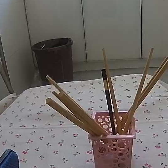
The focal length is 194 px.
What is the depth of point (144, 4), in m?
1.204
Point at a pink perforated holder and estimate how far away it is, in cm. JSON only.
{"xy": [112, 145], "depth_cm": 32.0}
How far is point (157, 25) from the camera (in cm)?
128.0
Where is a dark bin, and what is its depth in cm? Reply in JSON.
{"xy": [54, 58], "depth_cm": 110.3}
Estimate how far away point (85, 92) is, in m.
0.641
